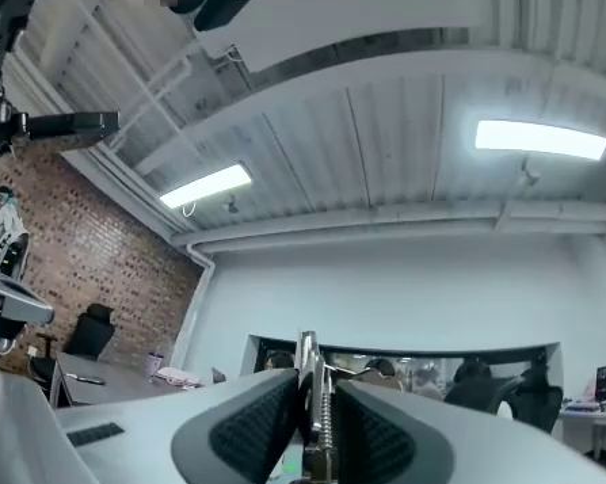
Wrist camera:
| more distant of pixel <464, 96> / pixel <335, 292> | Pixel <335, 292>. |
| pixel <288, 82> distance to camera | 1.14 m. |
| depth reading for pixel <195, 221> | 2.99 m. |
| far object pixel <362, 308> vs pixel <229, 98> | Pixel <362, 308>. |
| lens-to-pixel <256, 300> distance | 2.50 m. |
